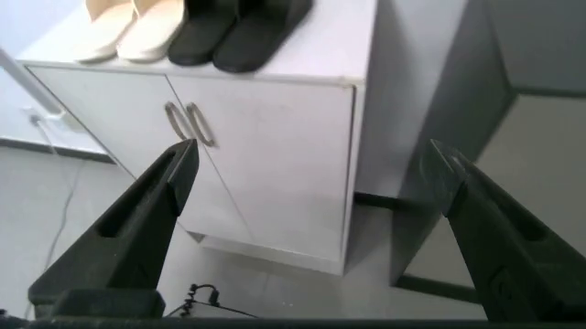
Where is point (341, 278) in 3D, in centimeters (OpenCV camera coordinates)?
(16.6, 39.7, 101.4)

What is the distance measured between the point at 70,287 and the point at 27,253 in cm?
147.7

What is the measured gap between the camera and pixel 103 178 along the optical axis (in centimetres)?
121.7

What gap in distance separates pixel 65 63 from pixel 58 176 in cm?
98.1

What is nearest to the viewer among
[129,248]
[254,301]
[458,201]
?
[129,248]

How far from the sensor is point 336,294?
99.6 centimetres

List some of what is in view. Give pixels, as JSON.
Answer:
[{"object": "handles", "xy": [199, 125]}]

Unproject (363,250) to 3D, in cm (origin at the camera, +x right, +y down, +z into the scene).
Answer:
(25.0, 31.1, 104.0)

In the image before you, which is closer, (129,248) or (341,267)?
(129,248)

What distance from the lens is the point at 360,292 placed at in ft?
3.256

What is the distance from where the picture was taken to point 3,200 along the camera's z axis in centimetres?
121.9

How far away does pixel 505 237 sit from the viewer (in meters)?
0.076

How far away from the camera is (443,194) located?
0.355 feet

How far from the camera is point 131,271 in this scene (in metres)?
0.071

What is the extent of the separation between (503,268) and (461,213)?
23 mm

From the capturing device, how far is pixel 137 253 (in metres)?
0.074

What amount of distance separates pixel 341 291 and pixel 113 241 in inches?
40.84

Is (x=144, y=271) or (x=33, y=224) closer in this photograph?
(x=144, y=271)
